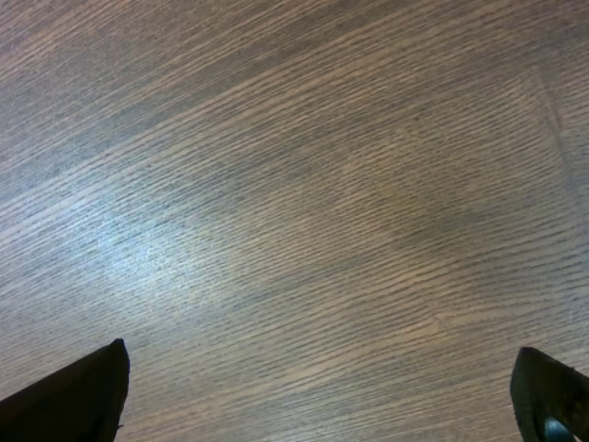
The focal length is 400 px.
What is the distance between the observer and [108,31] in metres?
0.196

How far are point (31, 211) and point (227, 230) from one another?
10.9 centimetres

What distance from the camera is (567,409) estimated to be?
7.1cm

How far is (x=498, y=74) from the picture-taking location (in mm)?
164

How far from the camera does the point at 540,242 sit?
0.171 meters

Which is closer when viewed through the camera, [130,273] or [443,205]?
[443,205]

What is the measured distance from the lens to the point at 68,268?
0.220 m

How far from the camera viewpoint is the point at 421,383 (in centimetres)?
19.1

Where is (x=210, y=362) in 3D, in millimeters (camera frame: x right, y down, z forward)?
(-44, 74, 212)

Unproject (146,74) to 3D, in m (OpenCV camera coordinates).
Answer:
(-0.071, -0.071, 0.195)

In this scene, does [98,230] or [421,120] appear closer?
[421,120]

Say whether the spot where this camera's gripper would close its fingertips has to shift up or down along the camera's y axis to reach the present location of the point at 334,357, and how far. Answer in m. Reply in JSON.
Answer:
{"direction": "down", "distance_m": 0.034}

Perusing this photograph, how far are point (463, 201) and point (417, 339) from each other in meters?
0.069

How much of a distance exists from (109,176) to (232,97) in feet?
0.248

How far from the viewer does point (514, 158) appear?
0.550 ft

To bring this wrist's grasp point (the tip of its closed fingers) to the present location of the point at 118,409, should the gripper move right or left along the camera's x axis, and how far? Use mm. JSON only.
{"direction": "left", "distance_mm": 46}

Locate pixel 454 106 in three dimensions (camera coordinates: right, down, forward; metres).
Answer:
(0.070, -0.050, 0.169)

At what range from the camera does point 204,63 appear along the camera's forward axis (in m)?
0.189

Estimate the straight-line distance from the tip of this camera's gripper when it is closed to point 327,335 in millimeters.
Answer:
105

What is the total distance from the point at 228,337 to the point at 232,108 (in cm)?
11.4

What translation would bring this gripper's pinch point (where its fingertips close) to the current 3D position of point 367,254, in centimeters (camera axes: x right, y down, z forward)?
(2.9, -1.9, 9.2)

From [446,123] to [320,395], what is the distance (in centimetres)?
14.6

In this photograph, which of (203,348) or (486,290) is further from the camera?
(203,348)

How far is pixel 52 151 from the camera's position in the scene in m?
0.211

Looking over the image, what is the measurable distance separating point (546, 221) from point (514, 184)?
0.072 ft
